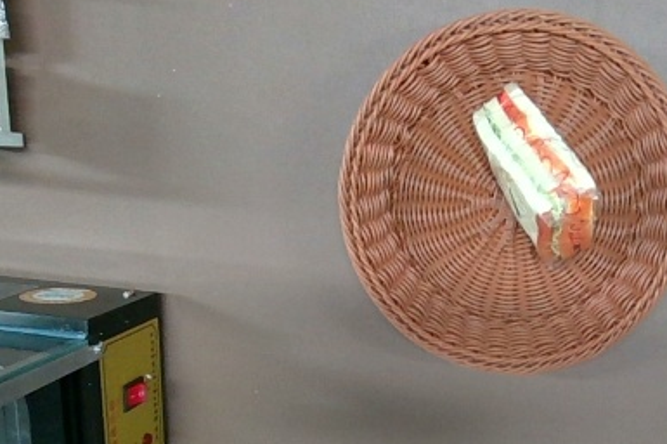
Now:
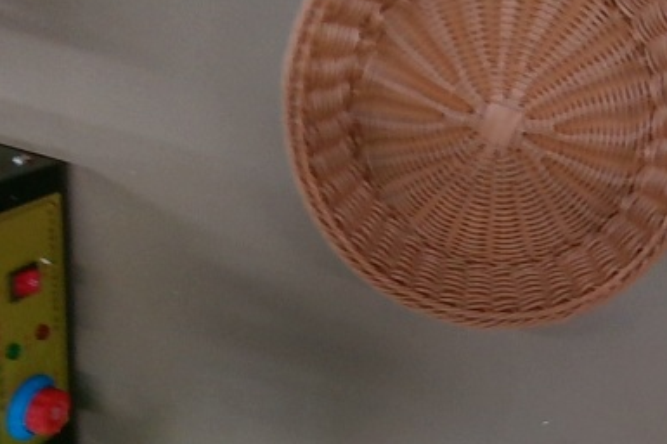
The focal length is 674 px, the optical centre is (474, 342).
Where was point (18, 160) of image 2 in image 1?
[126, 294]
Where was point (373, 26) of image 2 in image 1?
[403, 143]
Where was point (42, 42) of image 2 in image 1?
[141, 200]
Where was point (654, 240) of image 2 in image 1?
[660, 272]
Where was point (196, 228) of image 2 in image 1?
[271, 331]
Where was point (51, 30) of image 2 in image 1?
[148, 189]
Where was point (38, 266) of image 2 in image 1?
[144, 380]
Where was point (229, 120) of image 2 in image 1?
[293, 236]
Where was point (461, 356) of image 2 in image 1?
[512, 409]
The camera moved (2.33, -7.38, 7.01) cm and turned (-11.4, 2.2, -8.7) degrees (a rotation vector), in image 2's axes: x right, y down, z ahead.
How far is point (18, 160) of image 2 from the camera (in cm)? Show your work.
In image 1: (126, 294)
Lens distortion: small
Corrected for the turn = (126, 294) rotated by (11.4, -2.2, 8.7) degrees = (99, 95)
Disparity in x = 99 - 18 = 81 px
Pixels from centre = 99 - 474 = -375 px
Depth = (focal length × move right - pixels from centre × move ahead) / disparity = (674 × 2.33 - (-375) × 7.01) / 81 = (1570.42 - (-2628.75)) / 81 = 4199.17 / 81 = 51.8 cm
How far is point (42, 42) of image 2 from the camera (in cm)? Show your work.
In image 1: (141, 200)
Lens distortion: small
Corrected for the turn = (141, 200) rotated by (11.4, -2.2, 8.7) degrees = (121, -10)
Disparity in x = 121 - 42 = 79 px
Pixels from centre = 121 - 474 = -353 px
Depth = (focal length × move right - pixels from centre × move ahead) / disparity = (674 × 2.33 - (-353) × 7.01) / 79 = (1570.42 - (-2474.53)) / 79 = 4044.95 / 79 = 51.2 cm
